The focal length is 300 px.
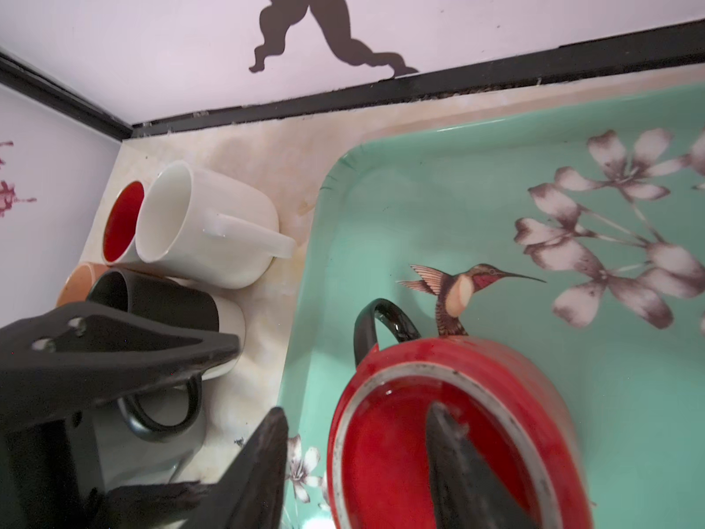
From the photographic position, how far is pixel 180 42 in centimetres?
32.7

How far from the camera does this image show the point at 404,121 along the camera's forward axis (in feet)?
0.769

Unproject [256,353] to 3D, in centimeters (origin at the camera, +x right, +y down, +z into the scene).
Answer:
(-8.6, 7.4, 26.9)

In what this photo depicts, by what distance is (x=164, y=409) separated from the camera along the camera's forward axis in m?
0.217

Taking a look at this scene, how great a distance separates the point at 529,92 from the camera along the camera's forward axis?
0.612 feet

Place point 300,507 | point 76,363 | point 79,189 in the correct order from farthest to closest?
point 79,189, point 300,507, point 76,363

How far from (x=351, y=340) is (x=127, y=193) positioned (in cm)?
26.9

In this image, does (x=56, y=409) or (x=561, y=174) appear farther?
(x=561, y=174)

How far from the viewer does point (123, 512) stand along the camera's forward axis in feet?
0.482

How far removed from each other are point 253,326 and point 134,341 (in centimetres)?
14.2

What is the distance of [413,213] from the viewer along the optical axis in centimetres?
21.1

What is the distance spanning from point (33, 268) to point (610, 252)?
839 mm

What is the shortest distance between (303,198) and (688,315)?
10.10 inches

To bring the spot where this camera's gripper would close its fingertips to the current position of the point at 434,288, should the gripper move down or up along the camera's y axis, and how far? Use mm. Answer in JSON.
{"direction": "up", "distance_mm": 32}

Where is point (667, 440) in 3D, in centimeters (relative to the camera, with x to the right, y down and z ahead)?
(13.2, 6.9, 12.6)

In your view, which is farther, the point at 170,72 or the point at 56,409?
the point at 170,72

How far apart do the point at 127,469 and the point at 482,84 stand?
37.3 cm

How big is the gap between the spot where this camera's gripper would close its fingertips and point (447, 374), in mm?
34

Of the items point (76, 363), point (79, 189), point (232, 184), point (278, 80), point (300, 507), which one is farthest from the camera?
point (79, 189)

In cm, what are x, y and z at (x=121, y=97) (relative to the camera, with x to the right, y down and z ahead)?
(-40.0, -27.1, 50.2)

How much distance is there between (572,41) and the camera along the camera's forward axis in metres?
0.195

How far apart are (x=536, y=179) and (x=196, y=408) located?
274 mm

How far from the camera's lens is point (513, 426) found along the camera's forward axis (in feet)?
0.281

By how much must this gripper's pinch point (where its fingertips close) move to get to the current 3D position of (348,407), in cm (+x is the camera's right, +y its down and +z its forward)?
(-0.1, 0.2, 1.3)

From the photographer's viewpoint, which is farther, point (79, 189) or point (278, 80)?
point (79, 189)

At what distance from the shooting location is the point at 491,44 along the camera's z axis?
215 millimetres

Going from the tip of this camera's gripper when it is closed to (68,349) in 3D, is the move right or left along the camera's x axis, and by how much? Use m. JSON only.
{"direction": "left", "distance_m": 0.112}
